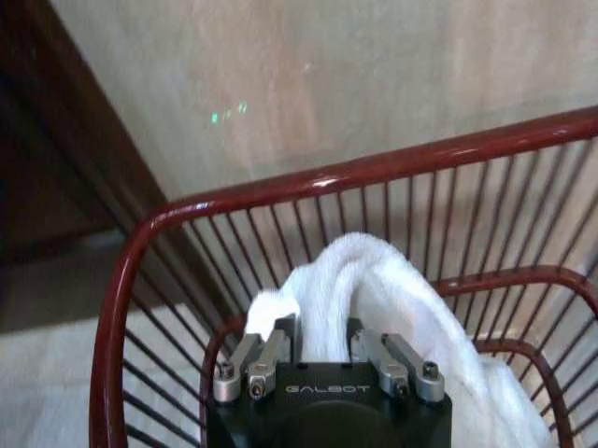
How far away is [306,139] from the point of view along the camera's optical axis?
31.4 cm

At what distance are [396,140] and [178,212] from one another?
21.7cm

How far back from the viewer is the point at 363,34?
25.7 cm

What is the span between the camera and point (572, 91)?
10.95 inches

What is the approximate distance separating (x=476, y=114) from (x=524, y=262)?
0.138m

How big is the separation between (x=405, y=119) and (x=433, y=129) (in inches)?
1.20

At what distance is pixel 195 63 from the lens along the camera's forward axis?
27.2 cm

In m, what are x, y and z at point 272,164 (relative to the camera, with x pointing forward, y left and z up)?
(0.334, 0.032, 0.051)

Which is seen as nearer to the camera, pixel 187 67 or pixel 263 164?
pixel 187 67

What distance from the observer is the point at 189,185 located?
35.6 centimetres

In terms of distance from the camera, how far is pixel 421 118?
300 millimetres

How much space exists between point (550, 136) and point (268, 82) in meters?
0.221

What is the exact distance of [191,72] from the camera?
27.6 cm

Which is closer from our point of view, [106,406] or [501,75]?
[106,406]

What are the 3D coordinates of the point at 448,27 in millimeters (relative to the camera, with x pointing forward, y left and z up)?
(254, -123, 125)

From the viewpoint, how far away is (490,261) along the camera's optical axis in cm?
33.9

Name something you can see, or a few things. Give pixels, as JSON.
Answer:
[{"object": "towel", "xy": [383, 279]}]
